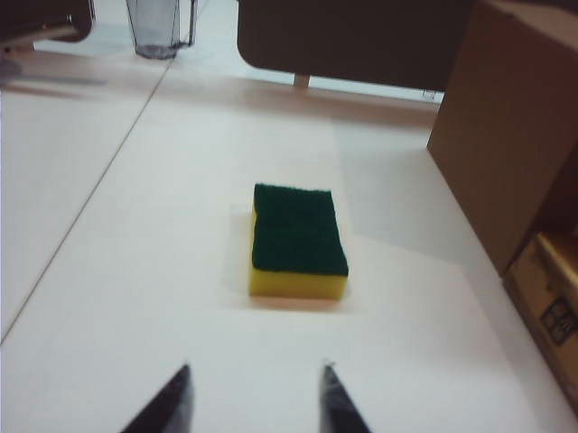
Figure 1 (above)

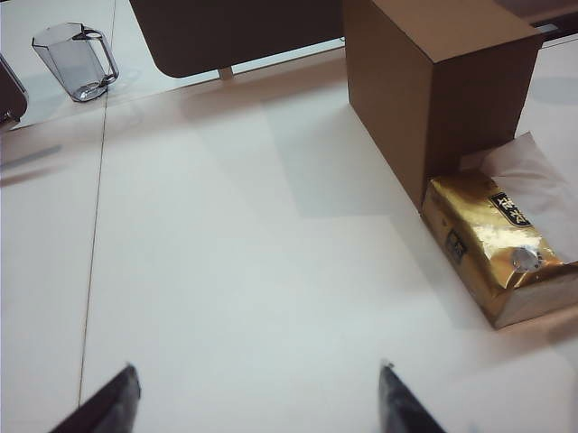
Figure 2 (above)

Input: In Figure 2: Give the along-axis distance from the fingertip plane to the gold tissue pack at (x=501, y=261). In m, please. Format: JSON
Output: {"answer_m": 0.200}
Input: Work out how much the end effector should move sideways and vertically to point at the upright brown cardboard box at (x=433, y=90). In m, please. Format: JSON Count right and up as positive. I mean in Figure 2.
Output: {"right_m": 0.116, "up_m": 0.009}
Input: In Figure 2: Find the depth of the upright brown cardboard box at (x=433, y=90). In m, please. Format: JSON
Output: {"answer_m": 0.327}
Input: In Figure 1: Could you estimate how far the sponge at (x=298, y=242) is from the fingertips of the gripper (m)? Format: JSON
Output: {"answer_m": 0.214}
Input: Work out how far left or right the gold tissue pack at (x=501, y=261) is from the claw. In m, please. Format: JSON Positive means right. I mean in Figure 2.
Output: {"right_m": 0.166}
